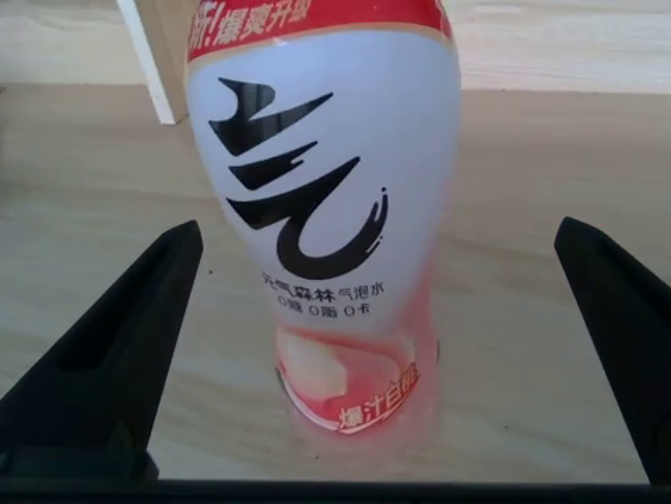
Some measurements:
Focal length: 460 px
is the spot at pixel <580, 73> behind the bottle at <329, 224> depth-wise Yep
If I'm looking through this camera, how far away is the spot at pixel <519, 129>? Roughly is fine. About 39 cm.
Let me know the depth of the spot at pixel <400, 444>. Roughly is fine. The spot at pixel <400, 444> sits about 20 cm away.
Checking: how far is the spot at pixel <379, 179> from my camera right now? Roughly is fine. Somewhere near 9 cm.
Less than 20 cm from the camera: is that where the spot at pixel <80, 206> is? Nope
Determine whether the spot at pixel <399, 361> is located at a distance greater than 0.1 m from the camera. Yep
